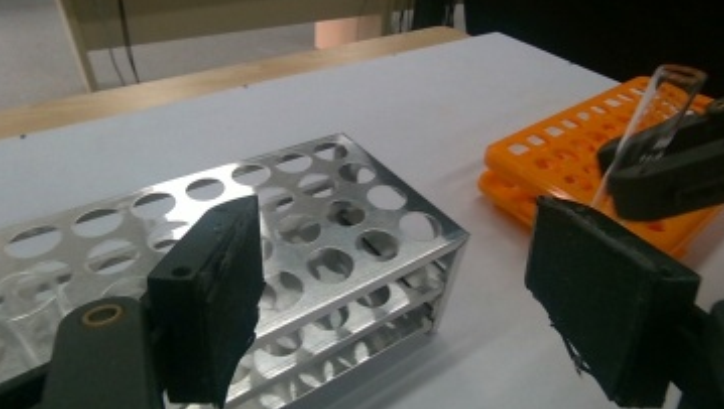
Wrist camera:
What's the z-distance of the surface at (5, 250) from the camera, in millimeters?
Approx. 163 millimeters
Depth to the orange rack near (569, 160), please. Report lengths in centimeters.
Approx. 30 centimeters
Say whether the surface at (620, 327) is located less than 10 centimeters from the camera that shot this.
Yes
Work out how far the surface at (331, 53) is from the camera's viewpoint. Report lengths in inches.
Approx. 23 inches
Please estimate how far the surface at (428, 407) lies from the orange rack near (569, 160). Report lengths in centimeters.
Approx. 19 centimeters
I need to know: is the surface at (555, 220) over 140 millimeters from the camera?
No
